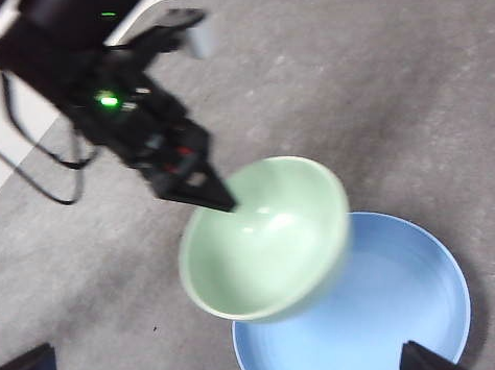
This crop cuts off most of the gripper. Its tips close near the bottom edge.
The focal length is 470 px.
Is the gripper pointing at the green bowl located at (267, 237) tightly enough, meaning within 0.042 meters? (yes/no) No
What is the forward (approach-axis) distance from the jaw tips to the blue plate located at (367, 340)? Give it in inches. Close to 9.2 inches.
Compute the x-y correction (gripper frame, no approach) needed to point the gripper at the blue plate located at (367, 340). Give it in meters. You'd move 0.116 meters right and 0.146 meters down.
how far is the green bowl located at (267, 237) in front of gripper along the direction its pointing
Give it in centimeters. It's 28.6 centimeters.
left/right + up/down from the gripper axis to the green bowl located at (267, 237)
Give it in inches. Shift 1.4 inches right and 2.8 inches down.
